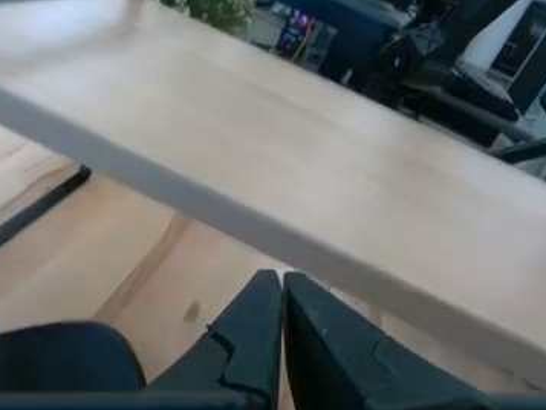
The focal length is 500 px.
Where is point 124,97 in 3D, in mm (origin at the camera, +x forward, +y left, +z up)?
(186, 57, 41)

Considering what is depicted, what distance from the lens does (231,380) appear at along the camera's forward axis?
0.060 m

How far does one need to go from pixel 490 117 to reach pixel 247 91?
3.031 feet

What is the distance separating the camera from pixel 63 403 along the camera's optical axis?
0.034 m

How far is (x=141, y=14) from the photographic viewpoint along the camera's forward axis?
29.7 cm

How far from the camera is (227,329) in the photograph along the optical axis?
0.076m

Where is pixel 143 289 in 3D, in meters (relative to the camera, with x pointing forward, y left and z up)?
(0.342, 0.092, -0.060)

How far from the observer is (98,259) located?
35.7cm

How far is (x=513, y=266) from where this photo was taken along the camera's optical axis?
0.196m

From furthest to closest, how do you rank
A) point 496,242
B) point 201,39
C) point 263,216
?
point 201,39 > point 496,242 > point 263,216

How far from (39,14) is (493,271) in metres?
0.230

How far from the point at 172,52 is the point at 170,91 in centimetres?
5.4

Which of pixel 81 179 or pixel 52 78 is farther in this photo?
pixel 81 179

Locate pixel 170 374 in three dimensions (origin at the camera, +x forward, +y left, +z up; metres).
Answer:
(0.062, 0.013, -0.021)

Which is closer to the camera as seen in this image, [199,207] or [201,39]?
[199,207]

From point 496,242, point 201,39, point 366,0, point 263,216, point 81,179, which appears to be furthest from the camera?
point 366,0

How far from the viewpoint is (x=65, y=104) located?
0.163 metres

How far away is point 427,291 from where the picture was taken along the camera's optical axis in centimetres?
15.6

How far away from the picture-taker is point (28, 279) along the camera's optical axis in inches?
12.71

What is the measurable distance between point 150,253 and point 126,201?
0.237 ft

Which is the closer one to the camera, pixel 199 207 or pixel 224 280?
pixel 199 207

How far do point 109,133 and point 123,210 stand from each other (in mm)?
271

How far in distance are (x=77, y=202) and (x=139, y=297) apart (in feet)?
0.401
